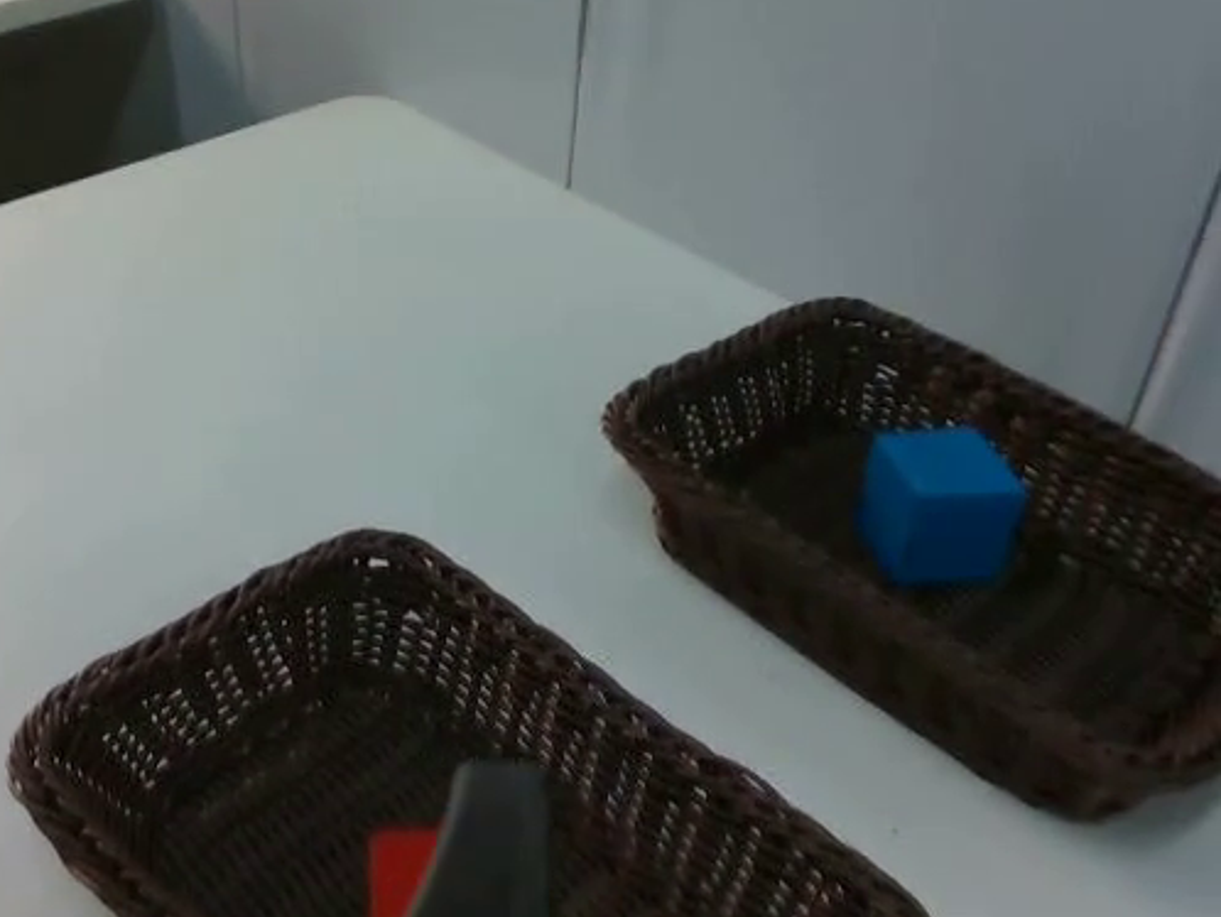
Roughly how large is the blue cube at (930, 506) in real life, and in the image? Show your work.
Real size ≈ 6.9 cm
Edge pixels: (861, 506), (1023, 506)
Size in the image = 1023 − 861 = 162 px
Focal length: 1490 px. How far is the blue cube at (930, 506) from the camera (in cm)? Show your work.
Distance = focal length × real size / size in the image = 1490 × 6.9 / 162 = 63.5 cm
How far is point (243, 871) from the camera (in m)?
0.545
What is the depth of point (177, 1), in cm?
129.8
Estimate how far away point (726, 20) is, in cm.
85.7
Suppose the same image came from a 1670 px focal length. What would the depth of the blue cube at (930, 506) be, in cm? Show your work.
Distance = focal length × real size / size in the image = 1670 × 6.9 / 162 = 71.1 cm
